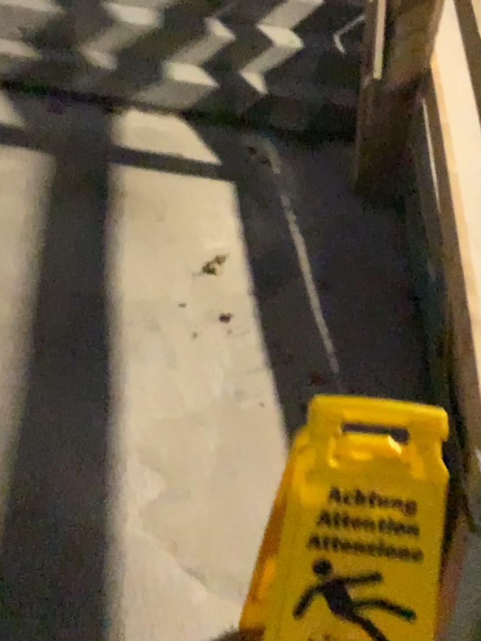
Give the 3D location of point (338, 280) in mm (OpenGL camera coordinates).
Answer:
(324, 130, -3050)

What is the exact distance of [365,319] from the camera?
2840 millimetres

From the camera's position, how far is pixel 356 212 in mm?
3547

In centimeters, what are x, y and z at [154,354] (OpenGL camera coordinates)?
(-24, -9, -257)

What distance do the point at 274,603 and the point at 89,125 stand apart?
118 inches

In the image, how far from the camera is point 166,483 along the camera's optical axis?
211 centimetres

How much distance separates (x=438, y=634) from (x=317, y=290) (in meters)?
1.56

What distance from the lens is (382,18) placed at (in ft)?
12.5

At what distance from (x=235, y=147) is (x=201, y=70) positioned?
614 mm

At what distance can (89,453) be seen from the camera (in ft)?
7.10

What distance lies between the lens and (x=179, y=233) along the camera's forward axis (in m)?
3.25

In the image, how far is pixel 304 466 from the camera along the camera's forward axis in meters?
1.42

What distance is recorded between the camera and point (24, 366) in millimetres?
2426

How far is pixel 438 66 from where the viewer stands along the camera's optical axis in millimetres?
3208

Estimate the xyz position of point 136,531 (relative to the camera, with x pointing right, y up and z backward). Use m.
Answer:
(-0.22, -0.43, -1.97)

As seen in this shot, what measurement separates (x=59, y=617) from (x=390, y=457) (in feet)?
2.43
